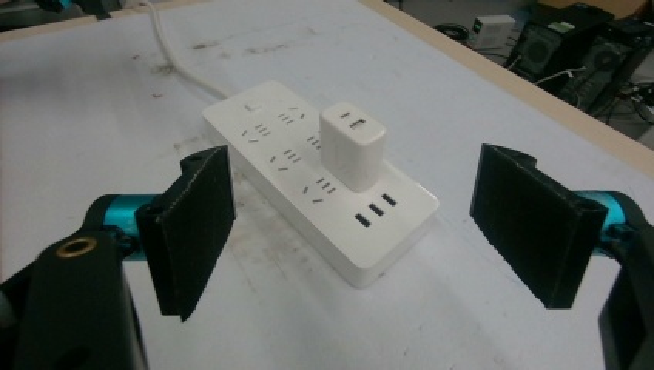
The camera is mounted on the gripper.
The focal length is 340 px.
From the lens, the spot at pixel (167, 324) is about 21.4 centimeters away.
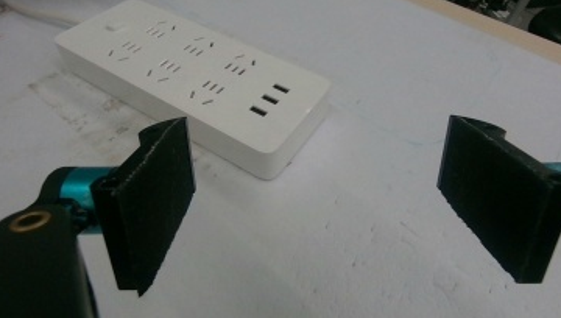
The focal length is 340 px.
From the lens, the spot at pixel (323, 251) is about 20.0 centimeters away.
